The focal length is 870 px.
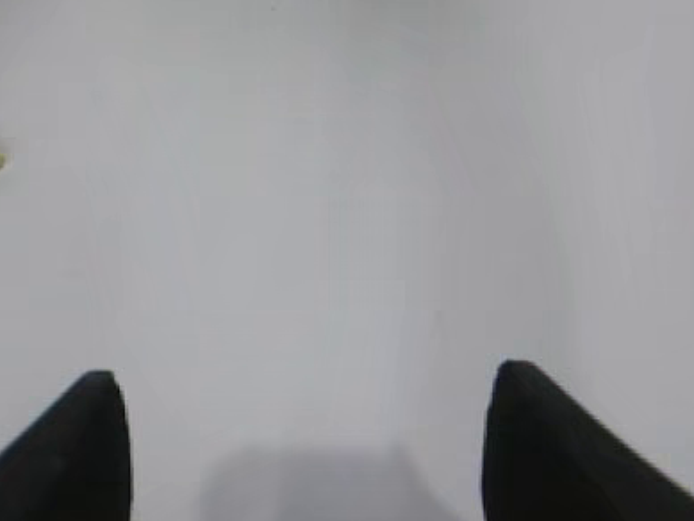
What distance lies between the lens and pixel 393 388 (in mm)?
355

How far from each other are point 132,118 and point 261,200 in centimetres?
8.9

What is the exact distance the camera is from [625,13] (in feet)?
1.53

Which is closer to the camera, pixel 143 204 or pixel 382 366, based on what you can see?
pixel 382 366

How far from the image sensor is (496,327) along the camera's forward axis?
0.37m

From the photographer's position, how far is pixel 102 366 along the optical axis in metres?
0.37

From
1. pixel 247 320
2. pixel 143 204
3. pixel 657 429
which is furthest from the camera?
pixel 143 204

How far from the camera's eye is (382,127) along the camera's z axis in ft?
1.42

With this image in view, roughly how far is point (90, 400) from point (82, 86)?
385 mm

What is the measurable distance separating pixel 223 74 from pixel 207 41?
27mm

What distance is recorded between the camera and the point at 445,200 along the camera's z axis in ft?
1.33

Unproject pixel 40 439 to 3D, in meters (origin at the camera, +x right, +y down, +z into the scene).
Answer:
(-0.034, 0.020, 0.096)

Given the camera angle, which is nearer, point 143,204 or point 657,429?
point 657,429

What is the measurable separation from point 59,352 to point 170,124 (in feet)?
0.44

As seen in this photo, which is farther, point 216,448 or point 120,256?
point 120,256

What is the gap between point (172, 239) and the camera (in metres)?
0.40

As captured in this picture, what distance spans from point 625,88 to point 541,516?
376mm

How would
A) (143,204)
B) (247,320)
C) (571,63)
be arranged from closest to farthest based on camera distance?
(247,320)
(143,204)
(571,63)

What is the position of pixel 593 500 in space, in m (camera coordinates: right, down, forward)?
(0.023, 0.023, 0.085)

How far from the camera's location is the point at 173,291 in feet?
1.26

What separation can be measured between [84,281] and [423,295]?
15.2 centimetres

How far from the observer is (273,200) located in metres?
0.41

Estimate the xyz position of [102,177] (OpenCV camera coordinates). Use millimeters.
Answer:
(-119, -41, 424)
